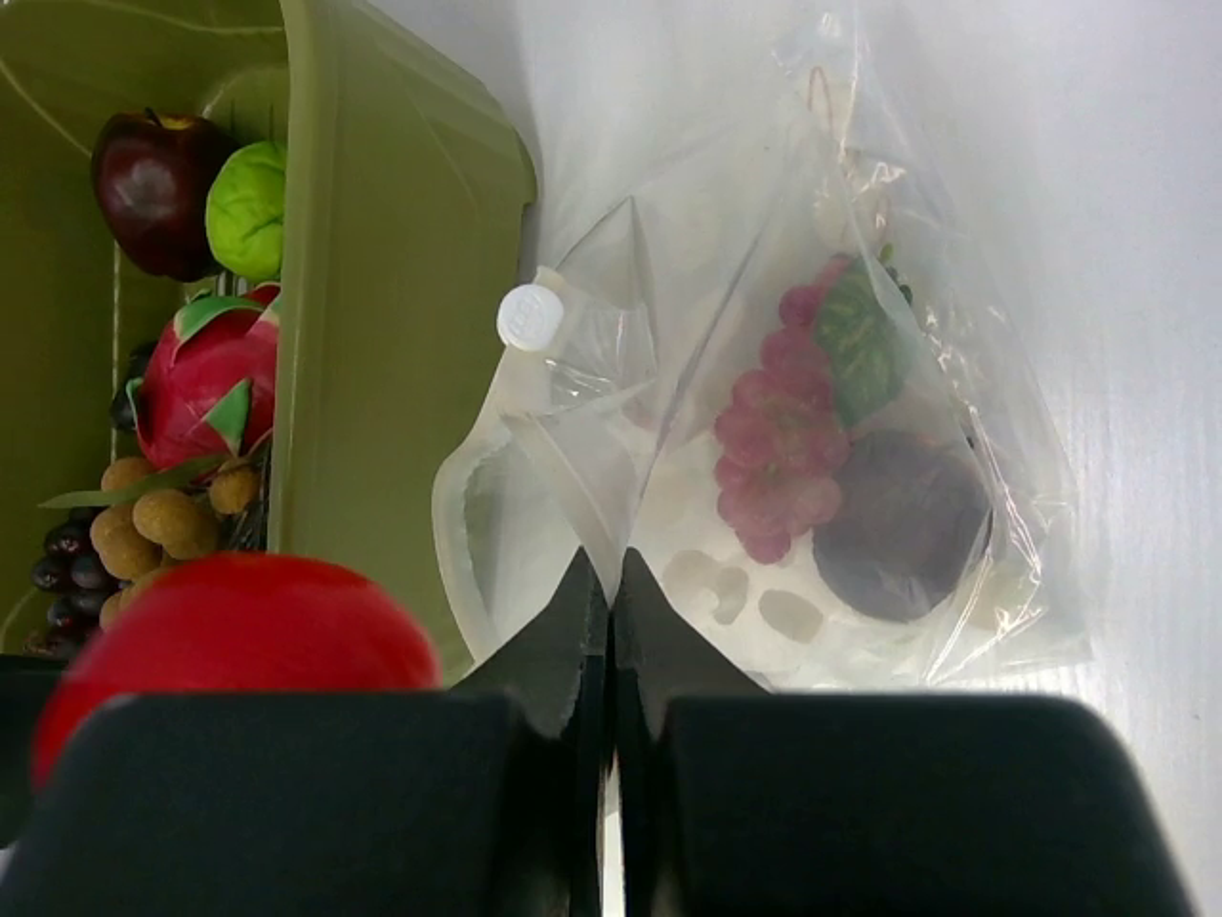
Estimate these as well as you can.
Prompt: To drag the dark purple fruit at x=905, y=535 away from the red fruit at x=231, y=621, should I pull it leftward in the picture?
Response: no

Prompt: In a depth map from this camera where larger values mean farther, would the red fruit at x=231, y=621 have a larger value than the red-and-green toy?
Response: no

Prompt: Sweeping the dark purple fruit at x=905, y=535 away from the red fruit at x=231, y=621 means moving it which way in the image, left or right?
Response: right

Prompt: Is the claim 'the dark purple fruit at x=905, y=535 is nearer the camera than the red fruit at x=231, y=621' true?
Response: no

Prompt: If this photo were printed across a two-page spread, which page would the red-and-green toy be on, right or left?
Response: left

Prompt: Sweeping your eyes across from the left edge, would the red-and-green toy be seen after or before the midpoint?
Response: before

